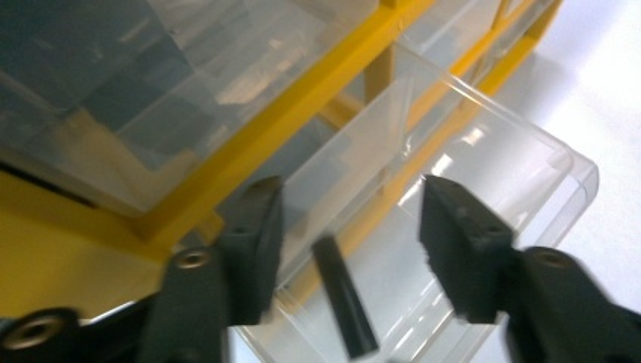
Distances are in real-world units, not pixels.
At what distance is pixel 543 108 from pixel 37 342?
0.408 metres

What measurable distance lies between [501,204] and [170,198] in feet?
0.962

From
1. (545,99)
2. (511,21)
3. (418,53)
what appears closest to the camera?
(418,53)

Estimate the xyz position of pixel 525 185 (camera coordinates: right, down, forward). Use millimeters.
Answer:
(191, 3, 305)

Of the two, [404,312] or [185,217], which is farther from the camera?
[404,312]

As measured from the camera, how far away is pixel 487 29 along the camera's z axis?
0.753 feet

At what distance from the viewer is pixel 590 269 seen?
0.888ft

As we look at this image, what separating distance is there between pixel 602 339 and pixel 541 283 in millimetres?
13

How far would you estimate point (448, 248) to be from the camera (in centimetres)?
8.5

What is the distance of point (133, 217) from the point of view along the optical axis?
0.318 ft

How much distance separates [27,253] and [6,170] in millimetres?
17

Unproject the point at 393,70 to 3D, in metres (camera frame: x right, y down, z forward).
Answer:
(0.032, -0.049, 0.145)

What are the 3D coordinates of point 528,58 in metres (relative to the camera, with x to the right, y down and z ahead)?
(0.231, -0.138, 0.363)

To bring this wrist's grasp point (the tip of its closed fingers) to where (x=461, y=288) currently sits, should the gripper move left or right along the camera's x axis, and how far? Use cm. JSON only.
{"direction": "right", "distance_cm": 2.4}

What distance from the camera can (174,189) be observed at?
0.102 meters

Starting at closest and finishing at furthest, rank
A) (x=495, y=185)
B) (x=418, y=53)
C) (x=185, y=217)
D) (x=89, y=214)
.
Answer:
1. (x=89, y=214)
2. (x=185, y=217)
3. (x=418, y=53)
4. (x=495, y=185)

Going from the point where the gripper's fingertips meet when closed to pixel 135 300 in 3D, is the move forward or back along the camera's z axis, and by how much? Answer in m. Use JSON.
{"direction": "back", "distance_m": 0.032}

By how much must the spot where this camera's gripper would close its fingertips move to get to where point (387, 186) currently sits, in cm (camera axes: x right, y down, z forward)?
(5.0, -0.3, 18.0)

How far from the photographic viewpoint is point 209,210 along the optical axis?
10.0 cm

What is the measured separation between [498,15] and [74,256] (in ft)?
0.890

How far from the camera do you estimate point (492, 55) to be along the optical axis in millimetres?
252

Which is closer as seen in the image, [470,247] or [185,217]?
[470,247]

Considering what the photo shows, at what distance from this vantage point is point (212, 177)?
0.104 m

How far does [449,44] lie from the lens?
20.3cm

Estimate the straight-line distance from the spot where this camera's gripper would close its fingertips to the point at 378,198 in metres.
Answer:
0.184

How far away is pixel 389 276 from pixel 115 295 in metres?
0.238
